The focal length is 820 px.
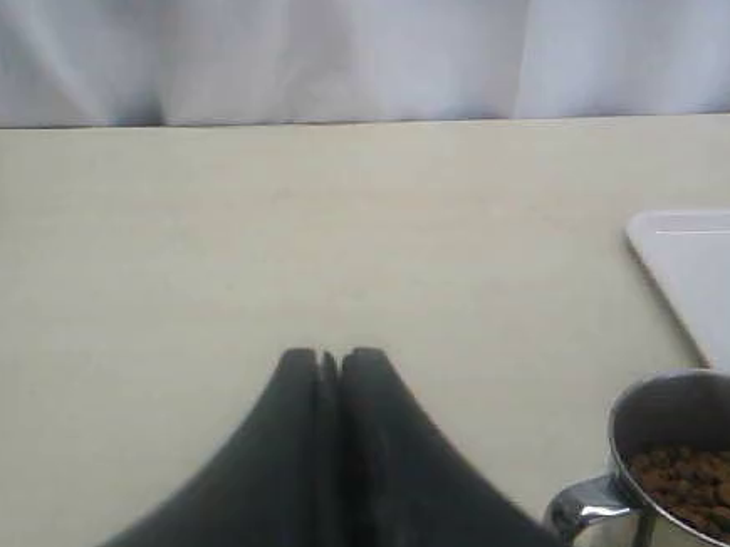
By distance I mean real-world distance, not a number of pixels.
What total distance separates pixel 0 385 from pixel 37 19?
314 mm

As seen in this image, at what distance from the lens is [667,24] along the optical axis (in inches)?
24.87

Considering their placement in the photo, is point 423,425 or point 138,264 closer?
point 423,425

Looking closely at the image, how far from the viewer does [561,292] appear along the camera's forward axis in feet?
1.550

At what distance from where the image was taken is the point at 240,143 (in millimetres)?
628

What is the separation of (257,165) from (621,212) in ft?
0.835

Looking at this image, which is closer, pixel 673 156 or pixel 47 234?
pixel 47 234

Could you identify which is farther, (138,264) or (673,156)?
(673,156)

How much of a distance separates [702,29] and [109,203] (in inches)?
18.14

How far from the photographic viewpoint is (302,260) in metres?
0.494

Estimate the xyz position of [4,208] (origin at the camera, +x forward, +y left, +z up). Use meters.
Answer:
(0.540, 0.238, 0.043)

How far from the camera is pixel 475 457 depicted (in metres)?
0.369

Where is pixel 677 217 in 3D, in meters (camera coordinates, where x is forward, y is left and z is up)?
(0.535, -0.200, 0.036)

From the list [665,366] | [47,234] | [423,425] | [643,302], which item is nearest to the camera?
[423,425]

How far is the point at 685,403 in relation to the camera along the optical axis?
1.019 ft

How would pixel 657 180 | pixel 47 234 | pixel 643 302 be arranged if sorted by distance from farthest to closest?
pixel 657 180, pixel 47 234, pixel 643 302

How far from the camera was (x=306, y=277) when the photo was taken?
1.573 feet

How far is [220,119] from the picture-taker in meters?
0.653

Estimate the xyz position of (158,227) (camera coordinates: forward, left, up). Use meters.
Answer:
(0.524, 0.132, 0.030)

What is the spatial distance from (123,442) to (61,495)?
0.115ft

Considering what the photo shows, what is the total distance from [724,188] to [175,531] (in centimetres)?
57.6

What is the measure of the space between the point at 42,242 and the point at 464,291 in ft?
0.851

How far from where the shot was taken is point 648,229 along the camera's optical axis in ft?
1.731
